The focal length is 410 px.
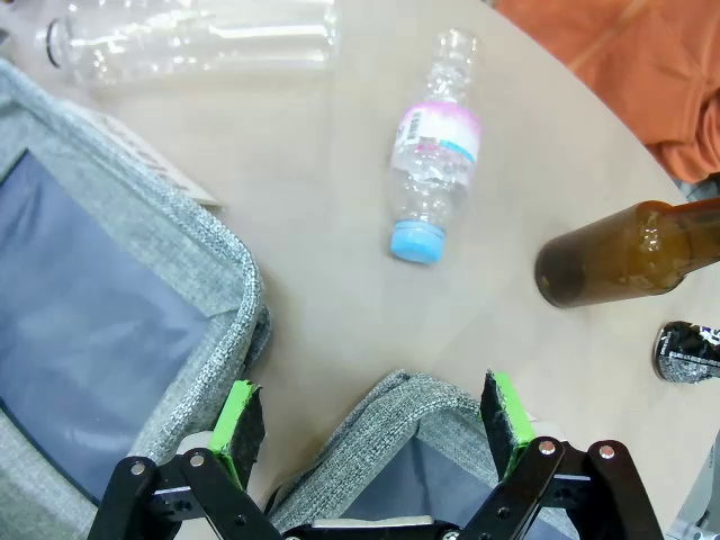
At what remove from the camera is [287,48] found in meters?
0.283

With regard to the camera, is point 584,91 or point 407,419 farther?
point 584,91

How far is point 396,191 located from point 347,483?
0.187 metres

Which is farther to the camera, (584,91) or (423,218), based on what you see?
(584,91)

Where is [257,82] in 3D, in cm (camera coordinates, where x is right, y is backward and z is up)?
(-7.8, -27.6, 14.6)

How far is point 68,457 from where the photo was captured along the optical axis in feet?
0.689

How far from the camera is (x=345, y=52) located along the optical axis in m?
0.290

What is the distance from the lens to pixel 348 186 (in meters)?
0.275

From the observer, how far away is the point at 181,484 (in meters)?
0.085

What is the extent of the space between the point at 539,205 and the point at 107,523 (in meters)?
0.323

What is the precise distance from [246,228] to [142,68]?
0.169 meters

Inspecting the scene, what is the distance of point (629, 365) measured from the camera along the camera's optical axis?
0.292 metres

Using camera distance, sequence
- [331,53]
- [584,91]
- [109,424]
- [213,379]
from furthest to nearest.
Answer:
1. [584,91]
2. [331,53]
3. [109,424]
4. [213,379]

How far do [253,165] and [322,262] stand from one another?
0.083 meters

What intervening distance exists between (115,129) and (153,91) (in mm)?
52

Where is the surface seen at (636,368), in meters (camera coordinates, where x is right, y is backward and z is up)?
(0.239, -0.293, -0.079)

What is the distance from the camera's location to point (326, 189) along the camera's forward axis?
0.893ft

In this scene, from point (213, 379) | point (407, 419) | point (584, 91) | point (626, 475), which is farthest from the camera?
point (584, 91)

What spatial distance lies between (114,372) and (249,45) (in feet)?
0.859

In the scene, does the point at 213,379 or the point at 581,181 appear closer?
the point at 213,379

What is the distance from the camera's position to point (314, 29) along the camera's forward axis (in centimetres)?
29.0

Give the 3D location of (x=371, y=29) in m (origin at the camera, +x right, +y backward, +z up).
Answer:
(0.009, -0.297, 0.207)

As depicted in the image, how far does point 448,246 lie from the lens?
280 millimetres
